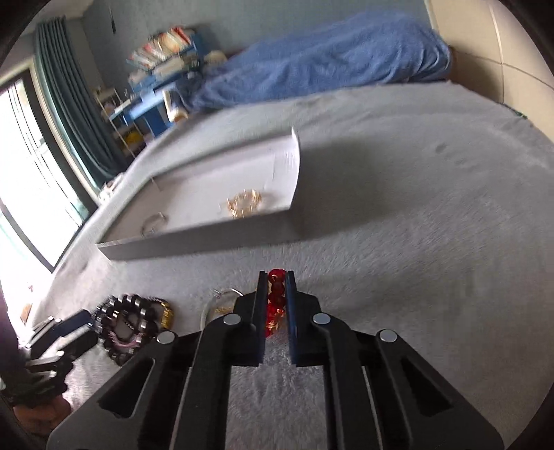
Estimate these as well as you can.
1. Find the distance between the red-bead earring located at (276, 298) and the camera. (in cm) Round it. Don't use digits.
eleven centimetres
2. Farther one, pixel (127, 164) or pixel (121, 352)?
pixel (127, 164)
3. Need the camera-distance difference: pixel (327, 154) minus pixel (329, 247). (in cm) Round it. Don't use digits.
eleven centimetres
